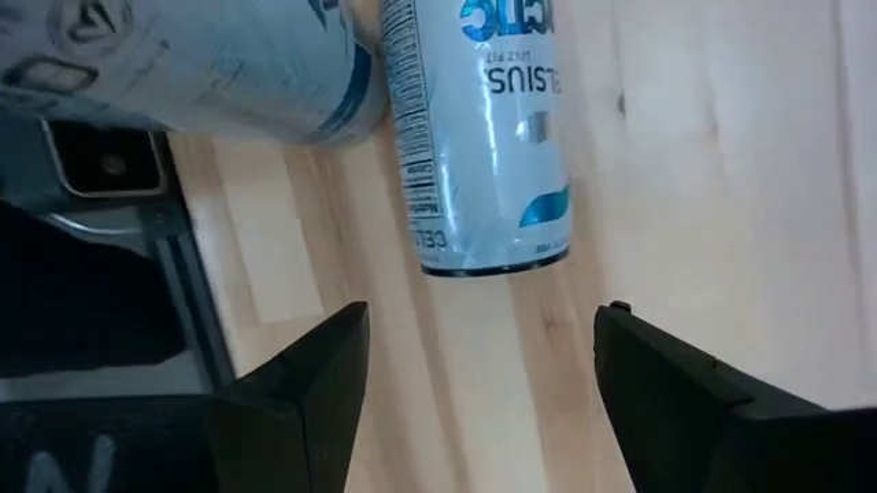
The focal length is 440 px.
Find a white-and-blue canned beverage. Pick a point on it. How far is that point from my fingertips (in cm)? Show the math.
Where the fingertips would meet: at (488, 325), depth ≈ 10.9 cm
White-and-blue canned beverage: at (473, 76), depth ≈ 12.5 cm
Forward = object depth - fingertip depth = 12.5 - 10.9 = 1.6 cm
Right of the fingertips ≈ -0.3 cm
Down from the fingertips ≈ -6.8 cm
Distance = √(forward² + right² + down²) = √(1.6² + (-0.3)² + (-6.8)²) = 7.0 cm
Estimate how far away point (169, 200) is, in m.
0.201
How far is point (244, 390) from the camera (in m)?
0.062
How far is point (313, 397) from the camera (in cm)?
6.6
